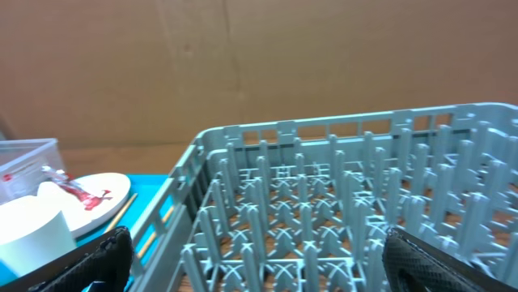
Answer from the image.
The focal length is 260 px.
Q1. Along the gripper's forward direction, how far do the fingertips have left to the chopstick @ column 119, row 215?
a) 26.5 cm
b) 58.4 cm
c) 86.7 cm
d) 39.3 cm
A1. a

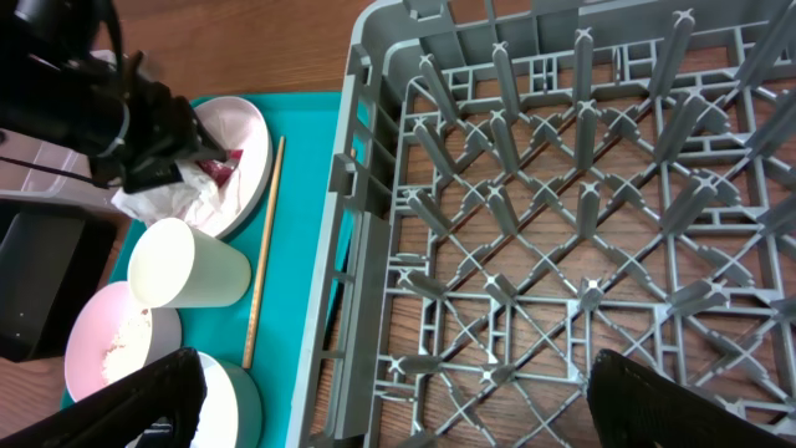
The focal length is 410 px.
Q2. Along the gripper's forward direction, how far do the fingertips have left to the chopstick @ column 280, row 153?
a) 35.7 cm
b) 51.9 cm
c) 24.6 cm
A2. a

